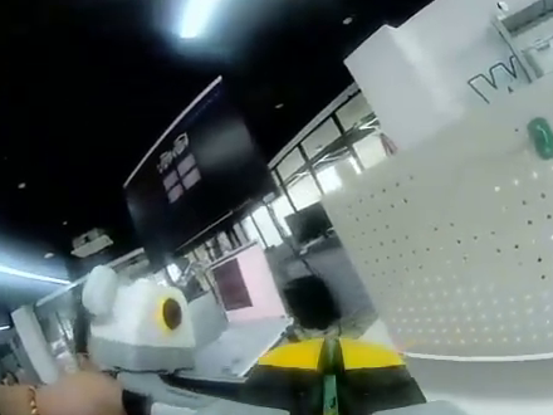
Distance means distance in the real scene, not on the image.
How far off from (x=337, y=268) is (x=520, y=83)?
2.604 meters

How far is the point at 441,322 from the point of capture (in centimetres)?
33.8

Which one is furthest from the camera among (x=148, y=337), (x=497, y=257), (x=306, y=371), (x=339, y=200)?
(x=339, y=200)

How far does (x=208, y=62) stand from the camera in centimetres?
225.7

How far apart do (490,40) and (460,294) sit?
264.0cm

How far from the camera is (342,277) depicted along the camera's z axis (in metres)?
2.570

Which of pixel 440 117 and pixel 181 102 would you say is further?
pixel 181 102

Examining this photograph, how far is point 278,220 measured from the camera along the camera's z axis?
6034 mm

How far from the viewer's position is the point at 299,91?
3.339 meters

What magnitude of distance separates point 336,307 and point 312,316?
268 millimetres

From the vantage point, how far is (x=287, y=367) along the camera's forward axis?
76 mm

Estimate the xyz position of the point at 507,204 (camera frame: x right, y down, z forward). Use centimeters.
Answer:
(25.3, -0.5, 21.4)

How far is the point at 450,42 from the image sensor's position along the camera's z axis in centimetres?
182.9

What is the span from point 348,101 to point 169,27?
2.916m

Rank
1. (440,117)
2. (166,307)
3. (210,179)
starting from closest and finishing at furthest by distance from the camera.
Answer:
1. (166,307)
2. (210,179)
3. (440,117)

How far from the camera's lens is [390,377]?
6.3 centimetres

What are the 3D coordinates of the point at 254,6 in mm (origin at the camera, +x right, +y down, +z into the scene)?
(-267, -1630, 1730)

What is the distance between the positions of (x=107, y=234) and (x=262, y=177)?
5638 mm

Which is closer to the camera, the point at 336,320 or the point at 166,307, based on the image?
the point at 166,307

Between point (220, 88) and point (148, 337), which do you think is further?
point (220, 88)

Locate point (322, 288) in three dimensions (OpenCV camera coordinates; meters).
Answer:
(0.436, 0.800, 2.510)

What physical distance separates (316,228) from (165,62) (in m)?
2.350

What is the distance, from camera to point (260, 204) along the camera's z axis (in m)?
0.614
